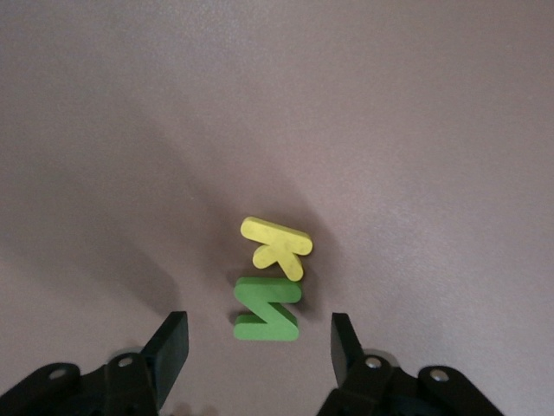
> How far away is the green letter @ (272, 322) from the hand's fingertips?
~1.2cm.
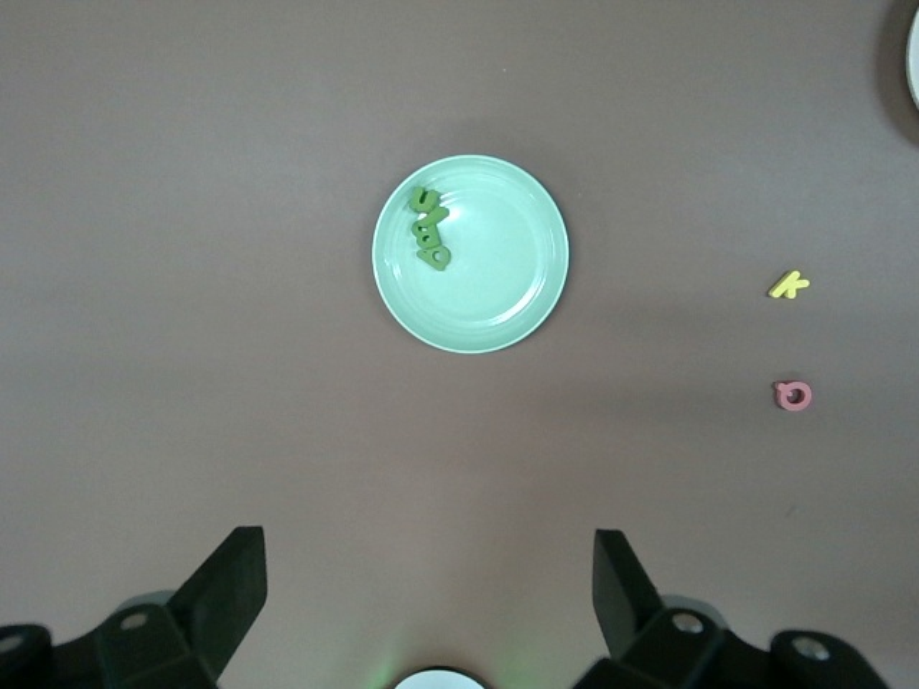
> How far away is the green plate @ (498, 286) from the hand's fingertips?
~44.8cm.
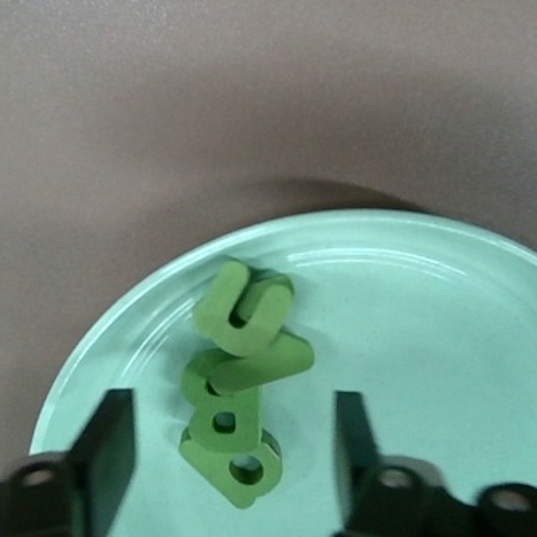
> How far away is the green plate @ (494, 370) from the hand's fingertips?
~9.3cm.
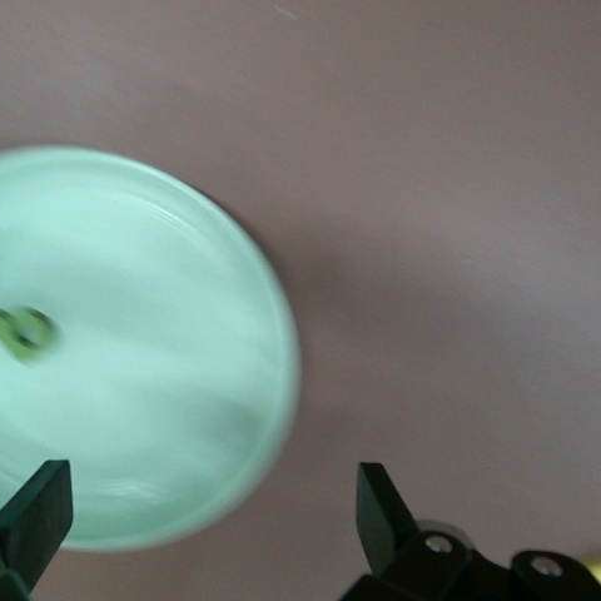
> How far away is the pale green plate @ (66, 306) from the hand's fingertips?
~12.8cm.
